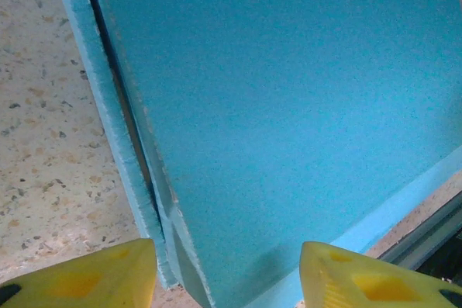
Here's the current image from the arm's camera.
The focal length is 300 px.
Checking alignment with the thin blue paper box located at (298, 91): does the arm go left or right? Aligning the TCP with the thin blue paper box located at (298, 91) requires a shift to the right.
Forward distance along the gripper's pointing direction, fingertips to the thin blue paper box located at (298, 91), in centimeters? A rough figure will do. Depth-wise, along the approach, the thin blue paper box located at (298, 91) lies in front of the fingers by 4 centimeters.
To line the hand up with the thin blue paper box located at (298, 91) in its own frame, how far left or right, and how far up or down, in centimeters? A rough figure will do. To line the gripper up with the thin blue paper box located at (298, 91) in its own frame, it should move 3 centimeters to the right and 4 centimeters up.
